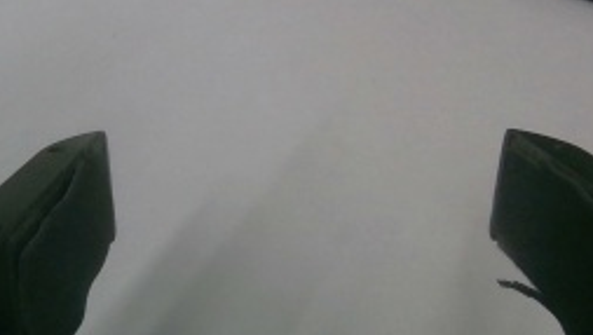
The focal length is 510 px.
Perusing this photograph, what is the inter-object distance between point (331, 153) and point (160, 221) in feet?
0.190

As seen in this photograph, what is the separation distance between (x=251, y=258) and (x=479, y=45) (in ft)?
0.427

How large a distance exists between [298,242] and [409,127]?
0.194 ft

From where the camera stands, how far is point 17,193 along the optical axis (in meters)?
0.068

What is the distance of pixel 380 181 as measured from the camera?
16.3 cm

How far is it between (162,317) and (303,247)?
4.3 cm

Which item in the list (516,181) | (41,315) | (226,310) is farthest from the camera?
(226,310)

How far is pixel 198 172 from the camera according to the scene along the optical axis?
15.1 cm

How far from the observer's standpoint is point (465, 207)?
0.542 feet

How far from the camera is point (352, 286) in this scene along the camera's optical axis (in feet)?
0.471

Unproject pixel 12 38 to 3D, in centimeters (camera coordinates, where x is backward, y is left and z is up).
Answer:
(-16.0, 9.5, 4.3)

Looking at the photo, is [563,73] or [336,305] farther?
[563,73]

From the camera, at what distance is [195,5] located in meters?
0.185

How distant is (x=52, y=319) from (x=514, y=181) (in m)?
0.078

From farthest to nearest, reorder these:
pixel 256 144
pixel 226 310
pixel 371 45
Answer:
1. pixel 371 45
2. pixel 256 144
3. pixel 226 310

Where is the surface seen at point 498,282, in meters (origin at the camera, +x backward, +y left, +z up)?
(-0.154, -0.057, -0.033)

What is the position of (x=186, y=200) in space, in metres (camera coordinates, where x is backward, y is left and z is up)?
(-0.146, 0.032, -0.009)

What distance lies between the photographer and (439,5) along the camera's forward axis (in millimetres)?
214

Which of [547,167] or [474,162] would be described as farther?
[474,162]

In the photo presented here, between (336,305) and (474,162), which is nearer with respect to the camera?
(336,305)

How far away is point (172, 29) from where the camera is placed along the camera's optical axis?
0.581 ft

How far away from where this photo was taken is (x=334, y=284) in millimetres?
143
